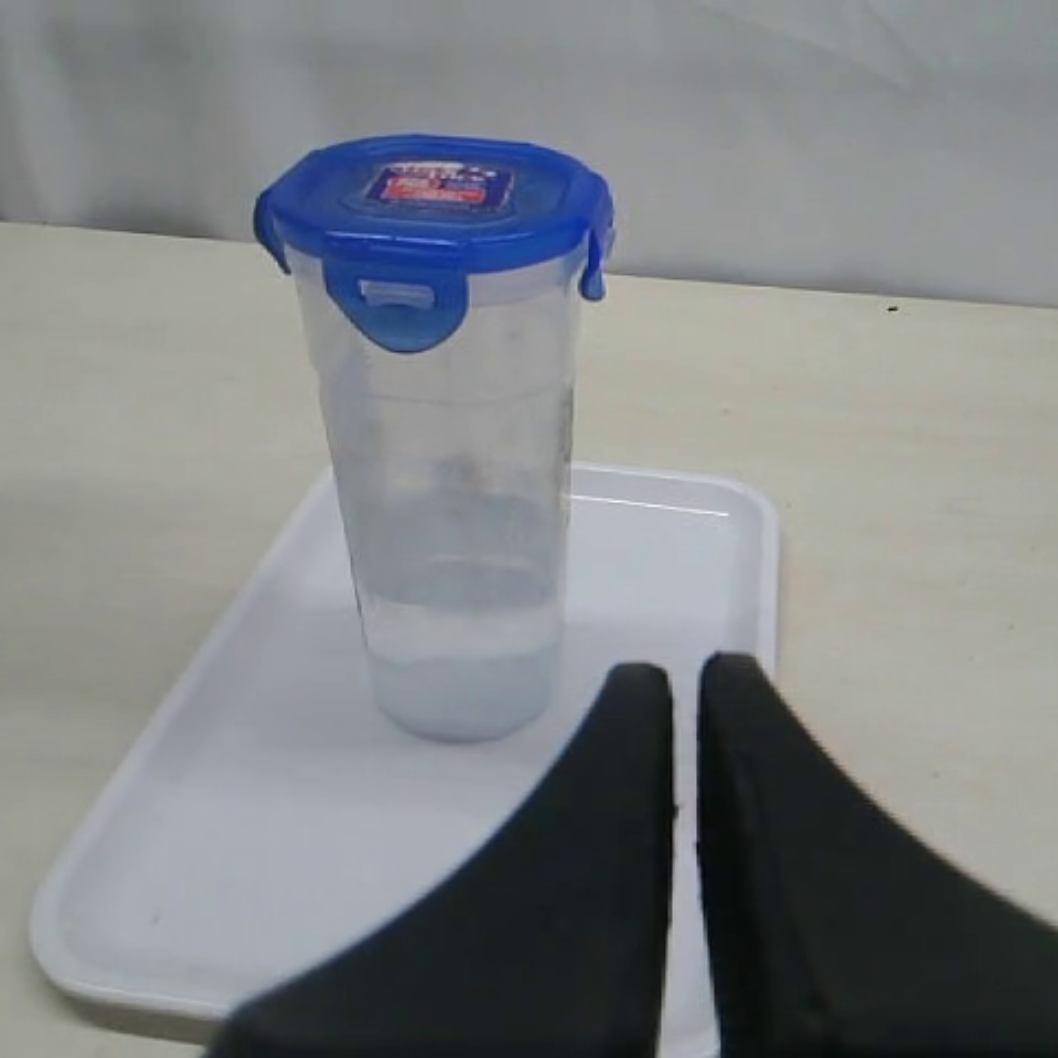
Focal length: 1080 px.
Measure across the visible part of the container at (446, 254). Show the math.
Physical size ≈ 18.9 cm
Edge pixels: (374, 695), (444, 137)
Size in the image = sqrt((444 - 374)^2 + (695 - 137)^2) = 562 px
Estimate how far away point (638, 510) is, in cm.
49.7
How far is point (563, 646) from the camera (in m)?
0.42
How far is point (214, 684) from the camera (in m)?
0.38
